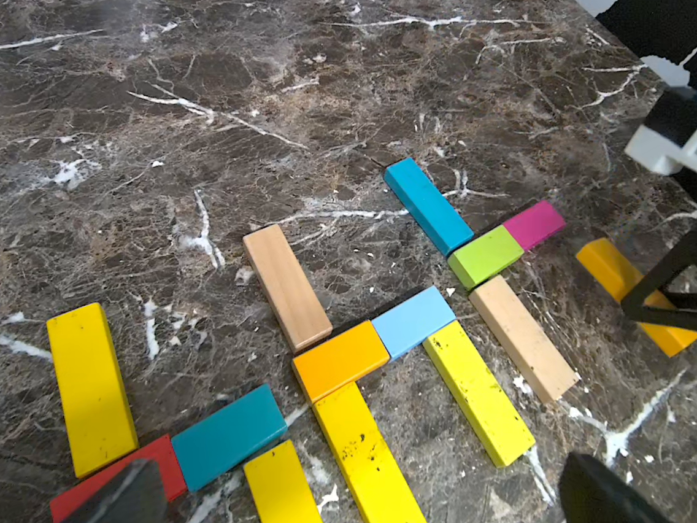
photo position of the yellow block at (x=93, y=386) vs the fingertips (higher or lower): higher
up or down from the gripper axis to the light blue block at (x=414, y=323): down
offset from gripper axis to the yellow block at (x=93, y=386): left 6.0 inches and down 3.6 inches
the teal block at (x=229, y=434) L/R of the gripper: left
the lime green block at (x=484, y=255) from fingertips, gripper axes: right 4.2 inches, down 3.0 inches and forward 9.3 inches
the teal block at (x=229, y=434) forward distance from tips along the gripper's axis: 4.1 inches
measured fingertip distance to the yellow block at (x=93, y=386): 8.3 inches
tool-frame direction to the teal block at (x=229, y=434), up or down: down
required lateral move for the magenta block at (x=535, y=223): right
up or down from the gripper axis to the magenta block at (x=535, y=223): down
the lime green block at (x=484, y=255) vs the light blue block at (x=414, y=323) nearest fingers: the light blue block
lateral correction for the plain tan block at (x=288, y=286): left
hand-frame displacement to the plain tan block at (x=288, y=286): left 1.9 inches, down 2.9 inches and forward 7.3 inches
